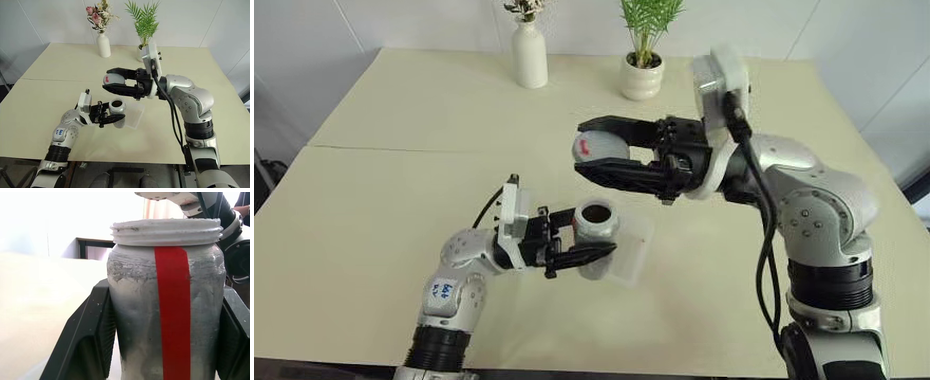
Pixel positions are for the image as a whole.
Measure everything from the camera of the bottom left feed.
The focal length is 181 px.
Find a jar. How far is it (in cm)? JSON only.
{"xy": [166, 298], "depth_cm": 5.9}
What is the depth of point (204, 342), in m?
0.065
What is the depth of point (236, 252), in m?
0.270
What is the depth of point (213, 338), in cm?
6.7
